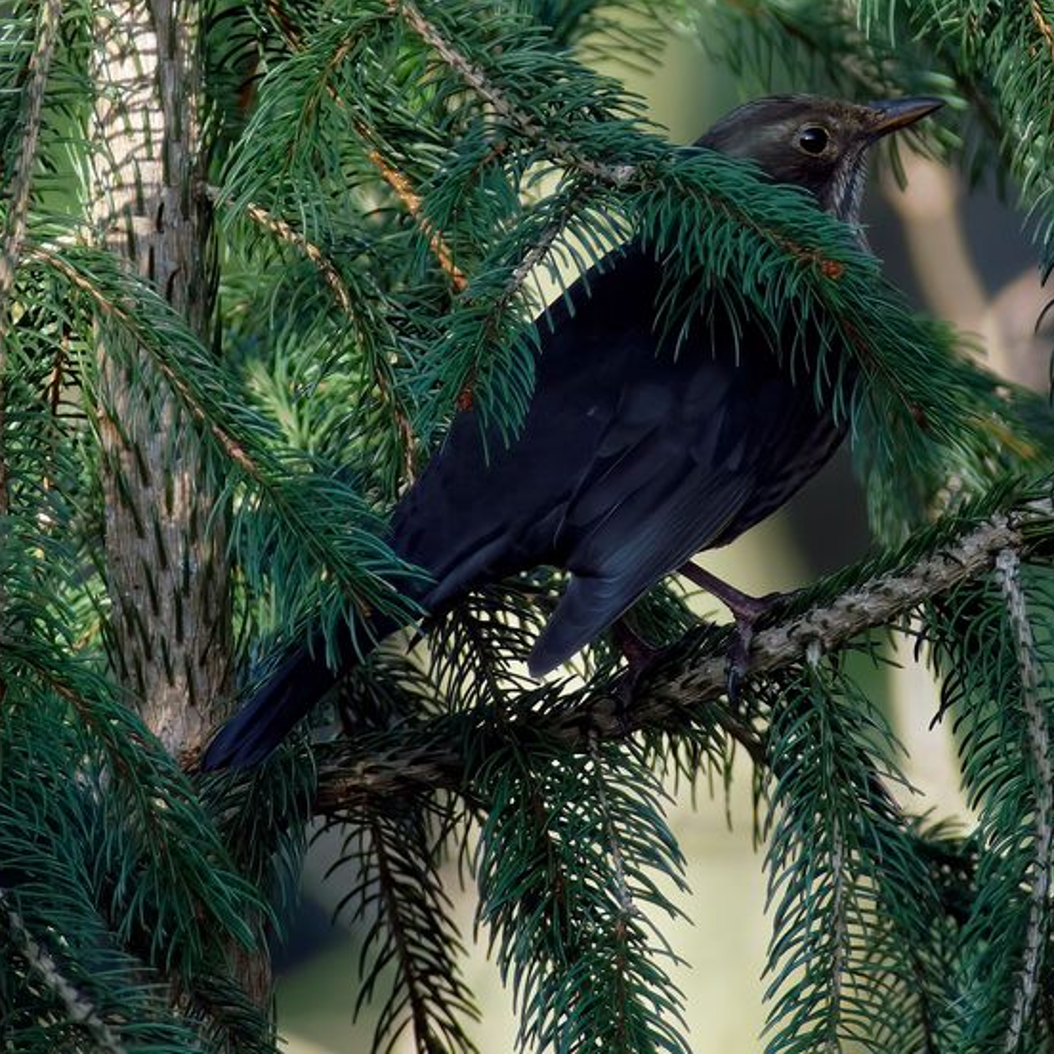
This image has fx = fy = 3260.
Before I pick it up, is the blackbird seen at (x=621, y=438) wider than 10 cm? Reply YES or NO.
NO

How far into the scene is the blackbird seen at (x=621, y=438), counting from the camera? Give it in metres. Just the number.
0.808

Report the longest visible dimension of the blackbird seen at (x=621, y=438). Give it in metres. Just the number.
0.235

